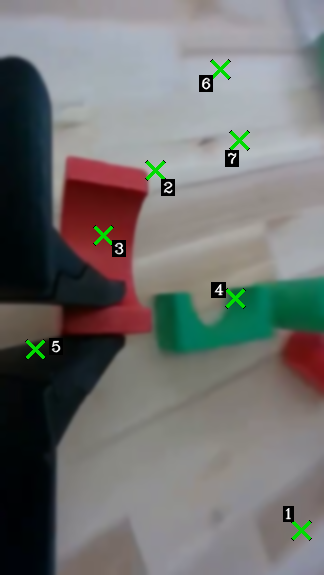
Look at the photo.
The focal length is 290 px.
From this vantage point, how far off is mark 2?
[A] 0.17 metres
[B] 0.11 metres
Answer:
A
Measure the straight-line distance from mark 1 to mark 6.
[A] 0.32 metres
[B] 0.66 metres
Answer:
A
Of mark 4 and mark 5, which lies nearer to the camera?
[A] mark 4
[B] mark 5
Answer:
B
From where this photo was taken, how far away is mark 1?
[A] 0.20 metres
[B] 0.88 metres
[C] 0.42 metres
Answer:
A
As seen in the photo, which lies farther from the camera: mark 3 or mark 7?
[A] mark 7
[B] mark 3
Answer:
A
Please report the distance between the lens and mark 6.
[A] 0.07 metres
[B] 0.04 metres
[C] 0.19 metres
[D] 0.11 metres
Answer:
C
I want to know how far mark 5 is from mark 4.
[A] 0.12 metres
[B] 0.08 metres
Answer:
A
